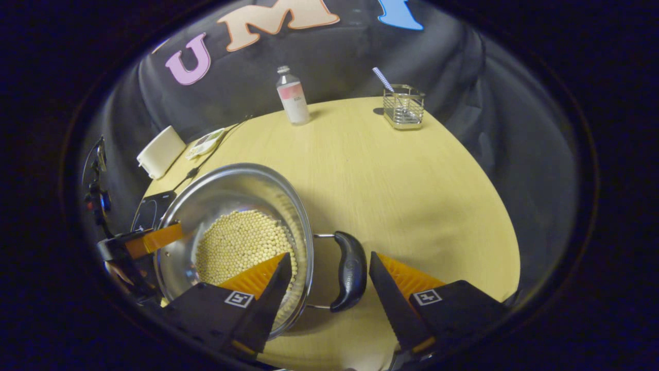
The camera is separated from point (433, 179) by 240 millimeters.
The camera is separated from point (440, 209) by 204 millimeters.
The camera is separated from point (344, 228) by 215 millimeters.
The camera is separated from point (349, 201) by 240 millimeters.
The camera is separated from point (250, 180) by 213 millimeters.
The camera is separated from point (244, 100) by 490 millimeters.
